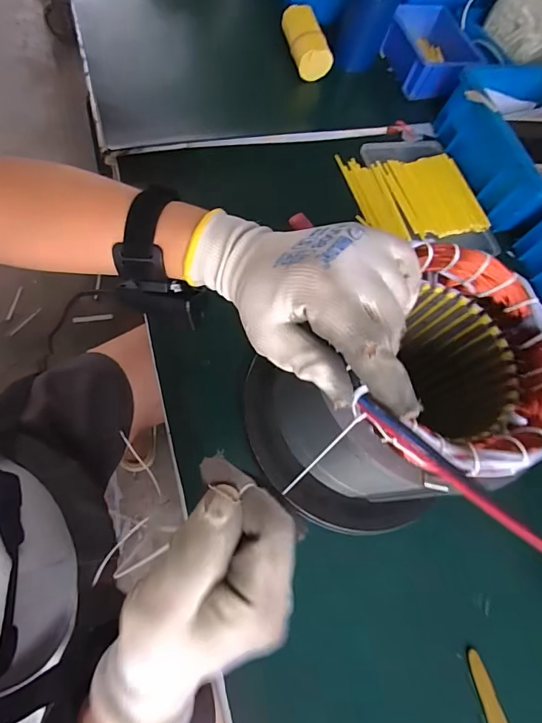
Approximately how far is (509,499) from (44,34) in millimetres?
2194

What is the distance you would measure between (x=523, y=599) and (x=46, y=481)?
0.461 m

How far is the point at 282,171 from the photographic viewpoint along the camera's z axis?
537mm

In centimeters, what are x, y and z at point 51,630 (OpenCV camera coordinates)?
(-19.4, 22.6, 36.7)

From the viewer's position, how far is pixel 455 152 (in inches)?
23.09

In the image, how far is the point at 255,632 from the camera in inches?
7.45

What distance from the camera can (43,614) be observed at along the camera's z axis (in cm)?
35.9

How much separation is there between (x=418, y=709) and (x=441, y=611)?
0.071 meters

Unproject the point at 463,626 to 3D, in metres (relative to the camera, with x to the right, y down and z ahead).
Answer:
(0.149, 0.210, 0.387)

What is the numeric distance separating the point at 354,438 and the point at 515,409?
10.3 centimetres

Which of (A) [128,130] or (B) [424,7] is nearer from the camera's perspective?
(A) [128,130]

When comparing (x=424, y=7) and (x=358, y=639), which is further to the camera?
(x=424, y=7)

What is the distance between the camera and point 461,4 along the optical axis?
0.598 m

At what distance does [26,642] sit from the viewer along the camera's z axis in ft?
1.113

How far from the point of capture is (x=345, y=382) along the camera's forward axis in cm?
22.8

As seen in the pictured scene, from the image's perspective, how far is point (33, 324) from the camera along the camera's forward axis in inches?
45.22

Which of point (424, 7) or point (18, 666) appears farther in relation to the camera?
point (424, 7)

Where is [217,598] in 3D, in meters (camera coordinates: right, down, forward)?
(-0.027, 0.101, 0.194)

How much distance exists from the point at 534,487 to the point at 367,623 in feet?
0.673

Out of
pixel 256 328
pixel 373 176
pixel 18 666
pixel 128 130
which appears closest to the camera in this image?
pixel 256 328

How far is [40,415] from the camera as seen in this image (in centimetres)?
50.0

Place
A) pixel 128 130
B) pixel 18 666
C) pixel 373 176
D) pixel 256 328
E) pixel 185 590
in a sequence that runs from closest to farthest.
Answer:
pixel 185 590 < pixel 256 328 < pixel 18 666 < pixel 128 130 < pixel 373 176

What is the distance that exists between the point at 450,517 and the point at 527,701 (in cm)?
13.0
